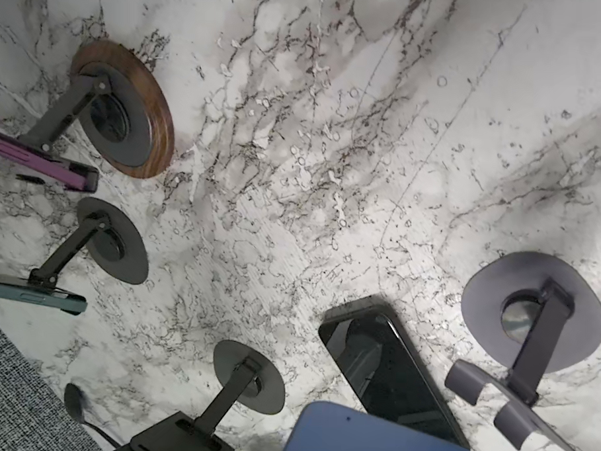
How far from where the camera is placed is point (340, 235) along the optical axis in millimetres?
314

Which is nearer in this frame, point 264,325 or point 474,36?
point 474,36

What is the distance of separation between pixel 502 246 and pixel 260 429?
33.4cm

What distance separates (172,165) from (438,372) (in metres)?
0.254

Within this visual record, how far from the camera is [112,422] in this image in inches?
25.71

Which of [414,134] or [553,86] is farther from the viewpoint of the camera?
[414,134]

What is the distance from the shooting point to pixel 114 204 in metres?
0.439

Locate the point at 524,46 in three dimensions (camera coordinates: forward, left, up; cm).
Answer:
(20.6, -11.0, 8.2)

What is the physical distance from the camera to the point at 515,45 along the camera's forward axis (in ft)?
0.685

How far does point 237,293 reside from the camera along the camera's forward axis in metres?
0.400

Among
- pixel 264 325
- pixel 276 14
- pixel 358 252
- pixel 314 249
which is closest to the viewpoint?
pixel 276 14

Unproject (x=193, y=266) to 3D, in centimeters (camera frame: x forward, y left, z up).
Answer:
(41.7, 8.9, -3.5)

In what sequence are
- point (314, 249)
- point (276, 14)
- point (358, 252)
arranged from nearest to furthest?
point (276, 14)
point (358, 252)
point (314, 249)

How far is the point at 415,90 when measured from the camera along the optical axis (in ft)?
0.805

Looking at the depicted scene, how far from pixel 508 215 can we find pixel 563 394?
0.415 feet

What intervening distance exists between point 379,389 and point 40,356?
529 mm

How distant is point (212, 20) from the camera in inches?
11.94

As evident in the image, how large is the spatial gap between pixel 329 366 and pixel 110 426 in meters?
0.430

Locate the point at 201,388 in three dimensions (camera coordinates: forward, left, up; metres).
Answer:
(0.499, 0.102, -0.165)

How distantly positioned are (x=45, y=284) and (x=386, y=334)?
27.8cm

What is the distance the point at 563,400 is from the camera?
0.264 m

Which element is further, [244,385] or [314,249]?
[244,385]

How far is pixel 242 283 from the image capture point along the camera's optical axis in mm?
391
